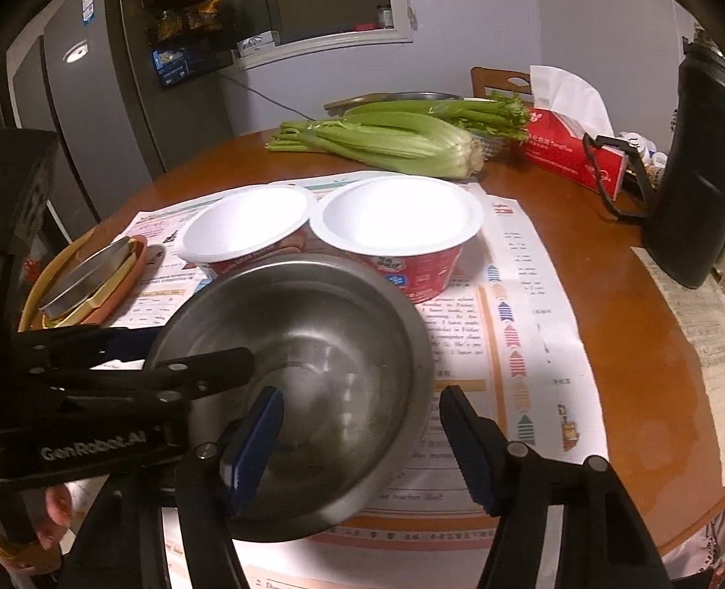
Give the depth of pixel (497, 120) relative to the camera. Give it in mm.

Approximately 282 mm.

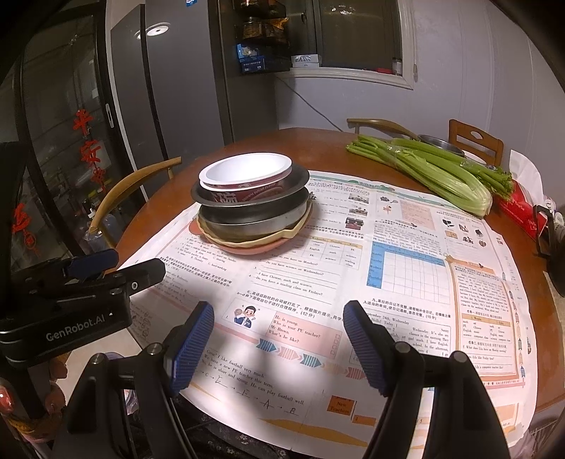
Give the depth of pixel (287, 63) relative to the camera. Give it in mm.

Approximately 949 mm.

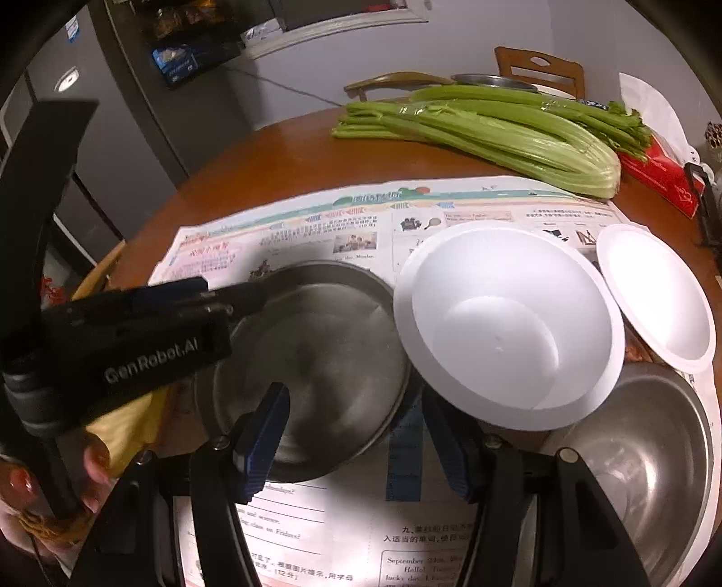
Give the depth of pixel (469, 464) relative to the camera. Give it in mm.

Approximately 66 mm.

